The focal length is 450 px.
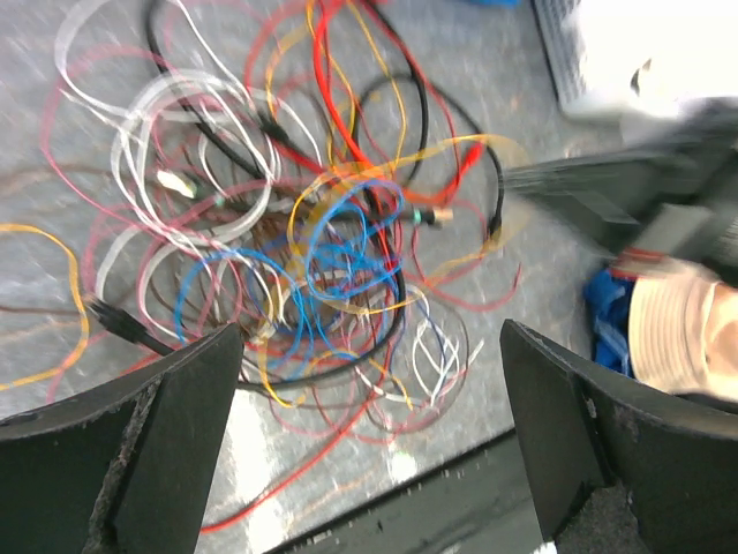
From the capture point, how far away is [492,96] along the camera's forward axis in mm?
552

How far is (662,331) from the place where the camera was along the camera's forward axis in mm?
532

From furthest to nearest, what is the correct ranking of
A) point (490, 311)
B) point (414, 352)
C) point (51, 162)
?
1. point (490, 311)
2. point (414, 352)
3. point (51, 162)

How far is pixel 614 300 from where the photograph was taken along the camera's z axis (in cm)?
55.8

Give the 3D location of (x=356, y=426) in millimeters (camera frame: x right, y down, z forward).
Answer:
(-15, 121, 369)

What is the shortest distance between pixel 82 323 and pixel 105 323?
0.83 inches

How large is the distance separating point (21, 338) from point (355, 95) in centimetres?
32.8

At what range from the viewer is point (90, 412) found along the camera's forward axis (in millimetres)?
78

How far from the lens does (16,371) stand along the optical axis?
256 millimetres

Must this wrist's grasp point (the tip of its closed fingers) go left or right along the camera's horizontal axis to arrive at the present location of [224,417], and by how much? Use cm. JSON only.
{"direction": "left", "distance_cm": 4.3}

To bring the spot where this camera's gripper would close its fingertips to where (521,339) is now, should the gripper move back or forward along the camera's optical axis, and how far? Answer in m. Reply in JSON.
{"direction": "back", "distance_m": 0.021}

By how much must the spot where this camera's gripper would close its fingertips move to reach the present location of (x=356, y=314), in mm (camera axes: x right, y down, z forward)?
(-14, 11, 231)

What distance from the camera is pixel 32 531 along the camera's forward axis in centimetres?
6.3

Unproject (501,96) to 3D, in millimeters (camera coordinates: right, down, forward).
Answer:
(157, -227, 561)

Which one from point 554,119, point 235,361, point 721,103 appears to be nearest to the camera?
point 235,361

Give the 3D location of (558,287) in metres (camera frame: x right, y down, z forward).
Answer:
(0.226, 0.011, 0.555)

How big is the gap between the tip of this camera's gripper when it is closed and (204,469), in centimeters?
6.2

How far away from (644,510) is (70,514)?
0.289 feet

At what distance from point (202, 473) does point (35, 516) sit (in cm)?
5.7

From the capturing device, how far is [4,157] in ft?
0.887

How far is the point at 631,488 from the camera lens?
0.074m

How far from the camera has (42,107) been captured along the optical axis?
0.939 ft

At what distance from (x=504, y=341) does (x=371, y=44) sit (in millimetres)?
403

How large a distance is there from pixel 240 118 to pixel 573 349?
1.484 feet

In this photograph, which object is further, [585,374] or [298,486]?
[298,486]

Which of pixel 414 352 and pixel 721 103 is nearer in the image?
pixel 721 103

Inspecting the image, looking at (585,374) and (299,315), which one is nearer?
(585,374)
